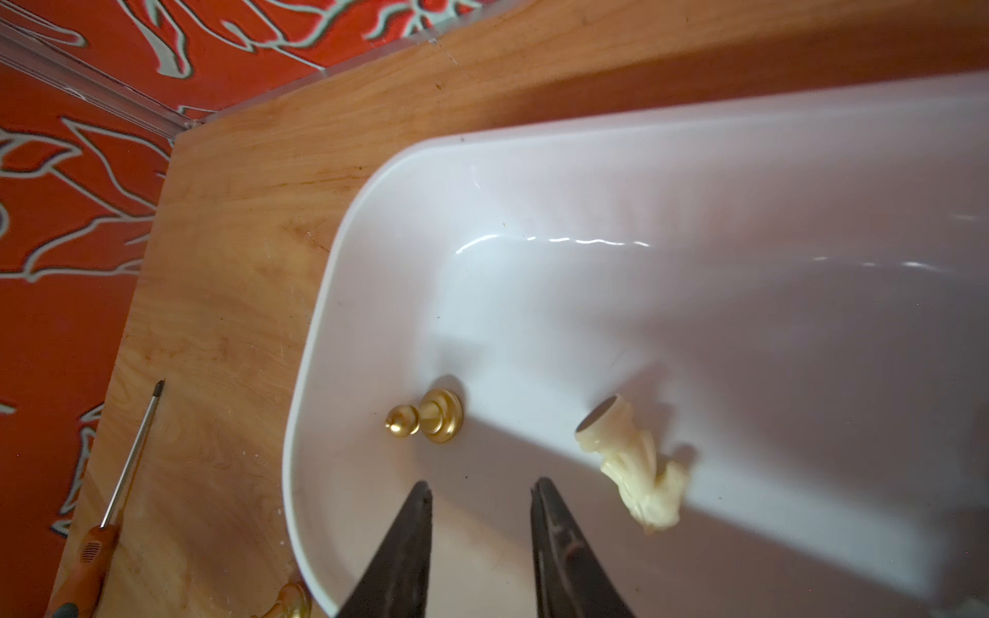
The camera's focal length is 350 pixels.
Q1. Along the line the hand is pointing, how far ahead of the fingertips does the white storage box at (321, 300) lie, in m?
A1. 0.073 meters

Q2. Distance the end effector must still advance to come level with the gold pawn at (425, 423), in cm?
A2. 6.4 centimeters

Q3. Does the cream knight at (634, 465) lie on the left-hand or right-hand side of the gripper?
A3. Right

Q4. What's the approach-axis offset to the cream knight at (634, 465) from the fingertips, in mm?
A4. 23 millimeters

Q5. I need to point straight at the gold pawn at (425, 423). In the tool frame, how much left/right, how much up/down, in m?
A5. 0.030 meters left / 0.037 meters down

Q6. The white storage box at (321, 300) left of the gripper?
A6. Yes

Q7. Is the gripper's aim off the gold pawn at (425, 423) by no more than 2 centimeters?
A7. No

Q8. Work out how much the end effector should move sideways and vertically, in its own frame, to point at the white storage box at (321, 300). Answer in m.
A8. 0.072 meters left / 0.020 meters up

